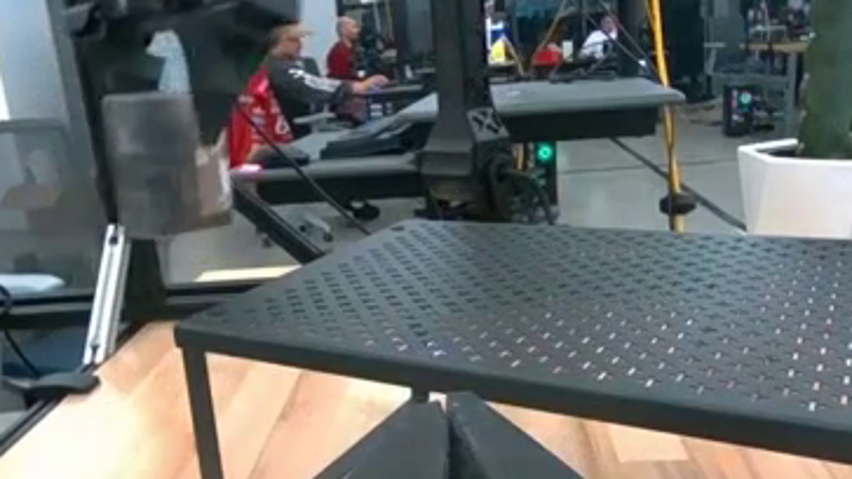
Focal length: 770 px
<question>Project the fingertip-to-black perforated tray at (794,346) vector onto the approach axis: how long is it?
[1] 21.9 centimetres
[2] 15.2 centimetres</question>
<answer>[2]</answer>
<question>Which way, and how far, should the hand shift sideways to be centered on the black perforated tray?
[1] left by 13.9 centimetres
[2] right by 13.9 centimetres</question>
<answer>[2]</answer>
